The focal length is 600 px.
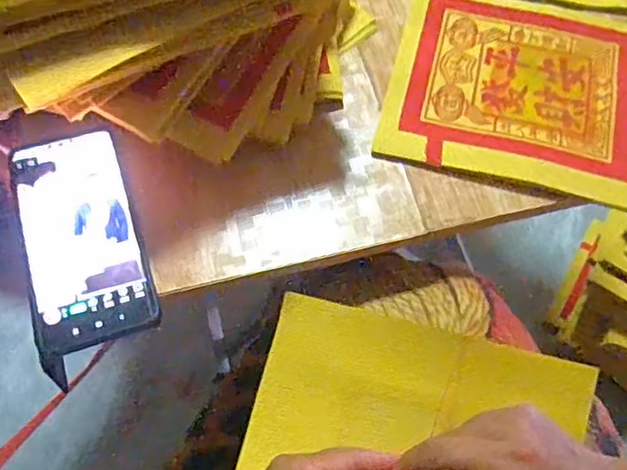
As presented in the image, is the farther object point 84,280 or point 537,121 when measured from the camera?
point 537,121

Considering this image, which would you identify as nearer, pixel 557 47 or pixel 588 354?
pixel 557 47

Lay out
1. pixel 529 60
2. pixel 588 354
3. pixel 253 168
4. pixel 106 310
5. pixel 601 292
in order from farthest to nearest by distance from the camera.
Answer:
pixel 588 354 → pixel 601 292 → pixel 529 60 → pixel 253 168 → pixel 106 310

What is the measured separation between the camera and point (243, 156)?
0.442 m

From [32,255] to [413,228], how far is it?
0.880ft

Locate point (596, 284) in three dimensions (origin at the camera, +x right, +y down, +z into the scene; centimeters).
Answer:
(38.3, 6.7, 79.1)

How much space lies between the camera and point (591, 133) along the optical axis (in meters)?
0.460

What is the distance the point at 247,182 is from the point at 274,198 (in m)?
0.023

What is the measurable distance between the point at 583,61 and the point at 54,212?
16.75 inches

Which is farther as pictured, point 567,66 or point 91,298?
point 567,66

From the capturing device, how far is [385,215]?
451 millimetres

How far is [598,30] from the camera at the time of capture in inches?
19.85

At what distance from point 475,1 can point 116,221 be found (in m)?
0.350

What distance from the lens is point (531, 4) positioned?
52.3 centimetres

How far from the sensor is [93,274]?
1.326ft

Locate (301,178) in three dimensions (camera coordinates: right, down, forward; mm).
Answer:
(-9, -42, 453)

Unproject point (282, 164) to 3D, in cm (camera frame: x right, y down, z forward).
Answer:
(-2.3, -5.2, 45.0)

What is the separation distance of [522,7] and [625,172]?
175 mm

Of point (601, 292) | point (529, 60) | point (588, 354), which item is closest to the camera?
point (529, 60)

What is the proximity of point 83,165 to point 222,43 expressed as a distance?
5.17 inches

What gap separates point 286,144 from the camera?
1.477 feet

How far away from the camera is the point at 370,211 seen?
0.452m

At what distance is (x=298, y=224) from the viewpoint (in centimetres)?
45.0
